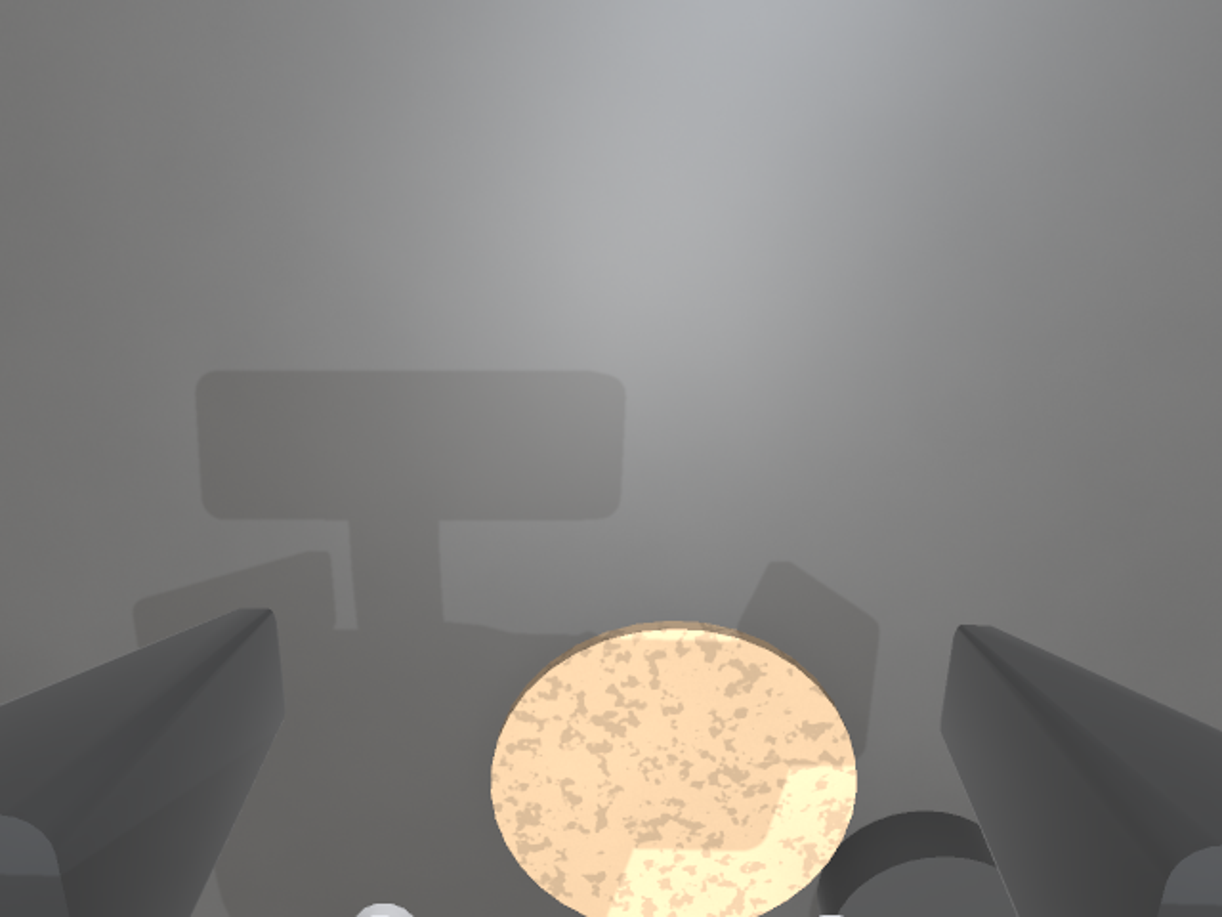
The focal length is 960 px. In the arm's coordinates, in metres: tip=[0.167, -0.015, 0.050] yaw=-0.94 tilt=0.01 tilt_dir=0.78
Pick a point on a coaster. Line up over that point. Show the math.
Coaster: pixel (673, 774)
Spot straight below the gripper: (618, 454)
Offset right in the image ≈ 0.016 m
Offset up in the image ≈ -0.082 m
Image right, in the arm's axes = (cos(yaw), sin(yaw)) = (cos(-0.94), sin(-0.94)) = (0.590, -0.808)
Image up, in the arm's axes = (-sin(yaw), cos(yaw)) = (0.808, 0.590)
Move = offset right × image right + offset up × image up = 0.016 × (0.590, -0.808) + (-0.082) × (0.808, 0.590) = (-0.057, -0.061) m
Goal = tip + move = (0.167, -0.015) + (-0.057, -0.061) = (0.110, -0.076) m
Length of the move = √((-0.057)² + (-0.061)²) = 0.083 m
Lined up already (within 0.02 m)? 0.083 ≥ 0.02, so no
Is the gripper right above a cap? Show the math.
Cap: pixel (913, 870)
Spot straight below the gripper: (618, 454)
Offset right in the image ≈ 0.073 m
Offset up in the image ≈ -0.098 m
Image right, in the arm's axes = (cos(yaw), sin(yaw)) = (cos(-0.94), sin(-0.94)) = (0.590, -0.808)
Image up, in the arm's axes = (-sin(yaw), cos(yaw)) = (0.808, 0.590)
Move = offset right × image right + offset up × image up = 0.073 × (0.590, -0.808) + (-0.098) × (0.808, 0.590) = (-0.036, -0.117) m
Goal = tip + move = (0.167, -0.015) + (-0.036, -0.117) = (0.131, -0.132) m
Length of the move = √((-0.036)² + (-0.117)²) = 0.122 m
Lined up (within 0.02 m)? 0.122 ≥ 0.02, so no
